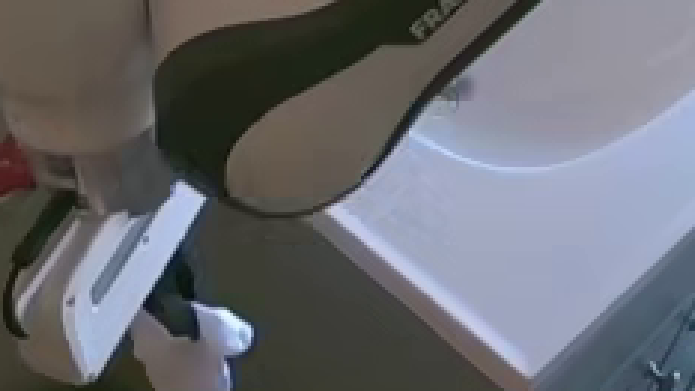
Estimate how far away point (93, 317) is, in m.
0.602
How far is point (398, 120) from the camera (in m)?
0.475
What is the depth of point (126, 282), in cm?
62.4
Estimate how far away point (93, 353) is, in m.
0.609
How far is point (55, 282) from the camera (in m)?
0.570
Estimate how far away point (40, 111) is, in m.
0.543
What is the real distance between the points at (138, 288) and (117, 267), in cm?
2.8
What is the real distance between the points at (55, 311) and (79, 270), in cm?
2.3
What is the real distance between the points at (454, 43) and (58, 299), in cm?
24.2
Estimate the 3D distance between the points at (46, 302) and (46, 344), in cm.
3.0
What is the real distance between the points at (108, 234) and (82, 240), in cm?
1.6
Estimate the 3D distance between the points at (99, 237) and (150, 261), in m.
0.058
